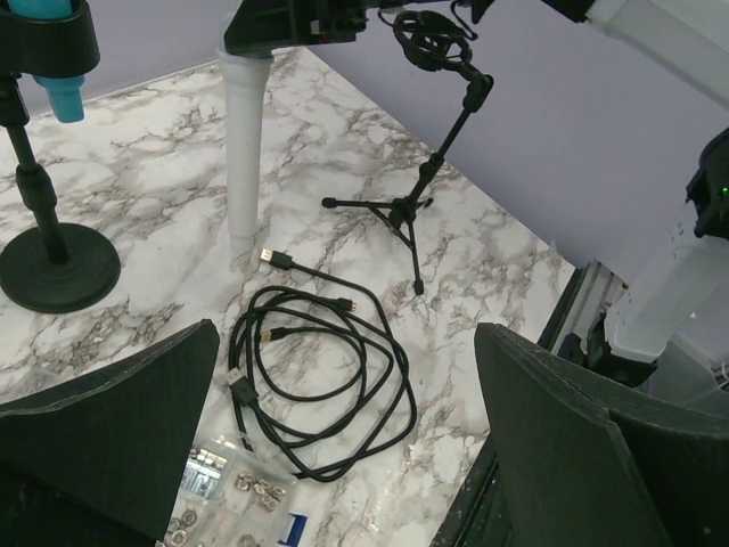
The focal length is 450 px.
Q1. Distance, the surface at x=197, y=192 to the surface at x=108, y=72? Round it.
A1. 23 centimeters.

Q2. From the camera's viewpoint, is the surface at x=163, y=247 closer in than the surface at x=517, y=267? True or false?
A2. True.

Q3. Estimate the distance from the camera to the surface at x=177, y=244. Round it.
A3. 55 centimeters.

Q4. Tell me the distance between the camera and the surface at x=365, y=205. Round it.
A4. 66 centimeters.

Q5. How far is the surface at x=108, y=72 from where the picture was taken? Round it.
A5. 63 centimeters.

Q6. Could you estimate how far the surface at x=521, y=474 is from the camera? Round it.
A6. 11 centimeters.

